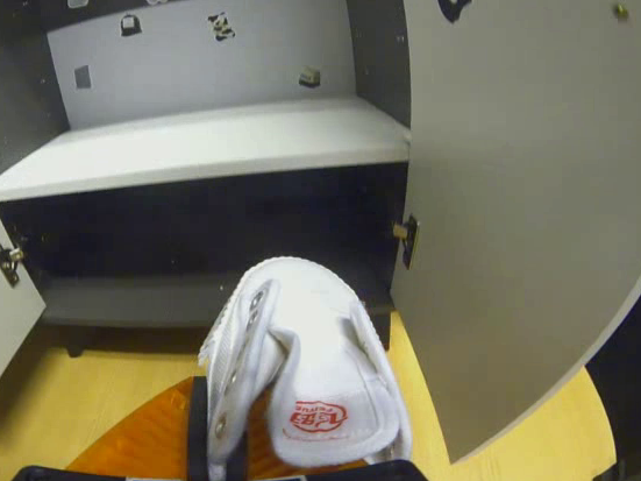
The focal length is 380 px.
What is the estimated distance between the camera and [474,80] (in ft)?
0.727

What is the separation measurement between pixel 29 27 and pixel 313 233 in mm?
591

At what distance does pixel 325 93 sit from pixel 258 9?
18.6cm

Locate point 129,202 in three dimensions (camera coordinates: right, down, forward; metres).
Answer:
(-0.343, -0.078, 0.613)

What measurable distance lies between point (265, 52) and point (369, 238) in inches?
14.09

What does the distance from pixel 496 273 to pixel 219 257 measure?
388 millimetres

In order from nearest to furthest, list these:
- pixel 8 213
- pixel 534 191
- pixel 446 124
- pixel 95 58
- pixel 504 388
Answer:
pixel 534 191 < pixel 504 388 < pixel 446 124 < pixel 8 213 < pixel 95 58

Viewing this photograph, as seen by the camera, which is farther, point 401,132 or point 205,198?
point 205,198

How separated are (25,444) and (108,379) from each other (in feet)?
0.584

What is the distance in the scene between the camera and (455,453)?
27.2 centimetres

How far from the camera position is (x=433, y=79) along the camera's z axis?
274mm

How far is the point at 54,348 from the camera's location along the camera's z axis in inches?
18.97

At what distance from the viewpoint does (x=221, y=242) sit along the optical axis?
21.93 inches

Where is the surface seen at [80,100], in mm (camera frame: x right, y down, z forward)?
(-387, -268, 490)

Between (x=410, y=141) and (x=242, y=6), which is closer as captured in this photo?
(x=410, y=141)

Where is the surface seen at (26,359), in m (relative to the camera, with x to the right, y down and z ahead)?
(-0.462, 0.241, 0.449)

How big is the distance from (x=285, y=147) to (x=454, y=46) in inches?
7.75

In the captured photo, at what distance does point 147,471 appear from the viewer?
7.4cm

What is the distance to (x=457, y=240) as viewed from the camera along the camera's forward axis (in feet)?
0.959

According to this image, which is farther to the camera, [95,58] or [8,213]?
[95,58]

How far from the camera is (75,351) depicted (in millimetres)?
474

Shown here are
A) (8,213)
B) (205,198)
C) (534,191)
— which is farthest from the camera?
(205,198)

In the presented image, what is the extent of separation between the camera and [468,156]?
0.256 m
